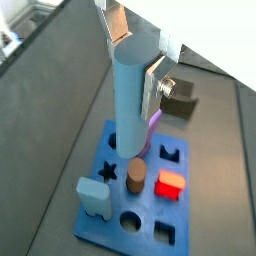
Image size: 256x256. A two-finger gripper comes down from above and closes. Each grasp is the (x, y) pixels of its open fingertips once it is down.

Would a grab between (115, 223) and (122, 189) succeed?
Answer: No

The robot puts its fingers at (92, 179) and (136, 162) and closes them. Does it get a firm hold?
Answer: No

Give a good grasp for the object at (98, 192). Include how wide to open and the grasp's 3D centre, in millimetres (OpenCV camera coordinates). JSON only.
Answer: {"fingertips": [[70, 197], [121, 195]], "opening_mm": 89, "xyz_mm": [-51, 89, 274]}

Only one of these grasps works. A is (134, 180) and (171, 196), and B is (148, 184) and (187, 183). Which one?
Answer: B

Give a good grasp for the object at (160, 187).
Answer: [[149, 183], [187, 190]]

